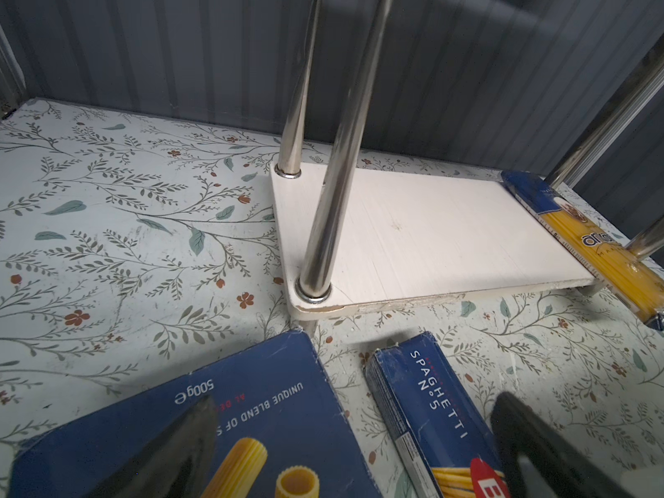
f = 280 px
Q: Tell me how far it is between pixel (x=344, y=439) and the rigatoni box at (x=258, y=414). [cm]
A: It comes to 5.0 centimeters.
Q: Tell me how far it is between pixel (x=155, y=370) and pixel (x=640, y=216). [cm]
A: It comes to 97.7 centimeters.
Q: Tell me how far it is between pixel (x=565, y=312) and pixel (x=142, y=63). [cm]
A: It comes to 72.5 centimeters.
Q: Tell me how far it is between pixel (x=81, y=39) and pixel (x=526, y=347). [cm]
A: It comes to 71.3 centimeters.
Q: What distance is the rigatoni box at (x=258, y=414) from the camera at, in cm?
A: 15.8 centimeters or so.
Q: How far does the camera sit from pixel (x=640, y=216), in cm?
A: That's 61.2 centimeters.
